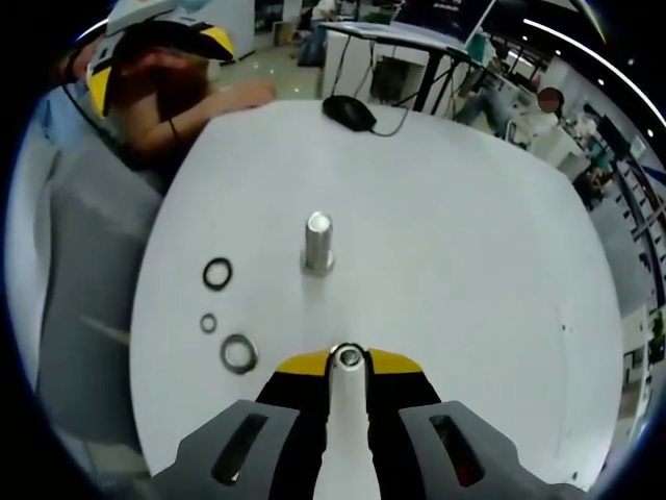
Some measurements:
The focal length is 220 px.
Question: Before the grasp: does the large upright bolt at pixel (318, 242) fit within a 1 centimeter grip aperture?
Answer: no

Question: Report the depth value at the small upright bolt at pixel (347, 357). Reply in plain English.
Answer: The estimated depth of the small upright bolt at pixel (347, 357) from the camera is 12.6 centimeters.

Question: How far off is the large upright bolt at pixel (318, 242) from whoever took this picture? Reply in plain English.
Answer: The camera is separated from the large upright bolt at pixel (318, 242) by 16.0 centimeters.

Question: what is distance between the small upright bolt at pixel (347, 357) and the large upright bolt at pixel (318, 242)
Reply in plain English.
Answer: The 3D distance between the small upright bolt at pixel (347, 357) and the large upright bolt at pixel (318, 242) comes to 8.3 centimeters.

